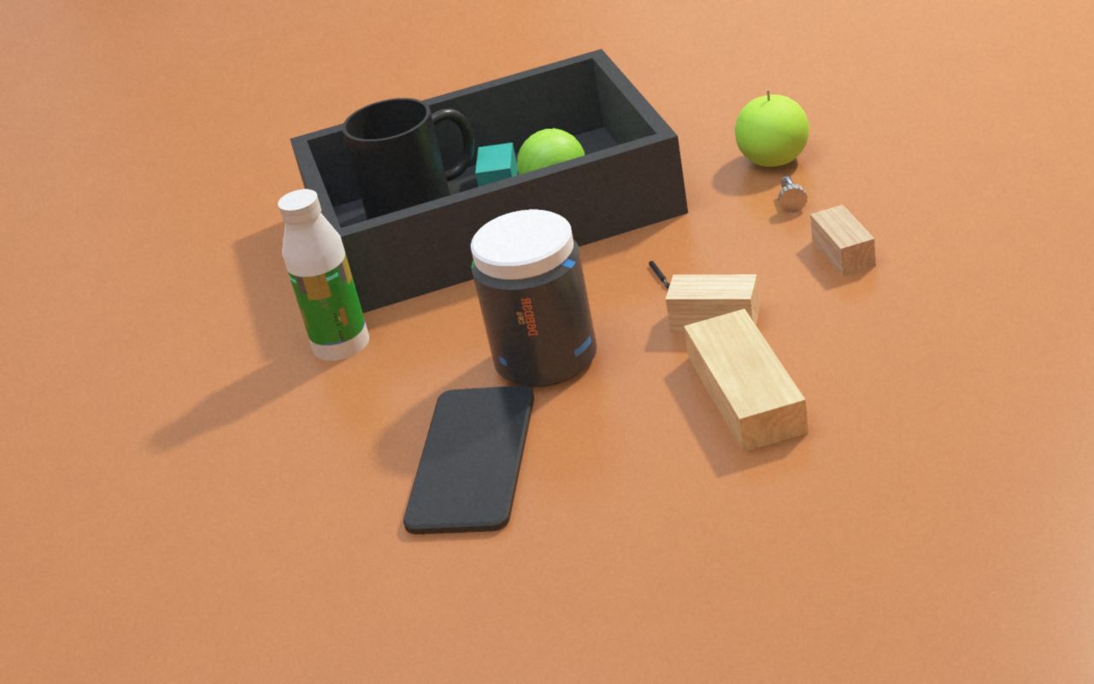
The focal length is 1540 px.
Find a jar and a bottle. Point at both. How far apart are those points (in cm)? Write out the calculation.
Jar: at (533, 297), depth ≈ 109.2 cm
Bottle: at (321, 279), depth ≈ 117.6 cm
Offset in the image plane ≈ 16.4 cm
Depth offset = 117.6 − 109.2 = 8.4 cm
Straight-line distance = √(offset in the image plane² + depth offset²) = √(16.4² + 8.4²) = 18.4 cm
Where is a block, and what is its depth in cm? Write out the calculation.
Location: (746, 380)
Edges: (712, 399), (778, 360)
Size in pixels = √((778 − 712)² + (399 − 360)²) = 77 px
True size ≈ 5.3 cm
Depth = focal length × true size / size in pixels = 1540 × 5.3 / 77 = 106.0 cm
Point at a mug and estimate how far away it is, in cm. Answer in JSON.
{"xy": [402, 156], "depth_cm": 130.6}
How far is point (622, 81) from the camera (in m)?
1.366
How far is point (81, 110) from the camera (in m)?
1.704
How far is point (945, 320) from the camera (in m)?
1.128
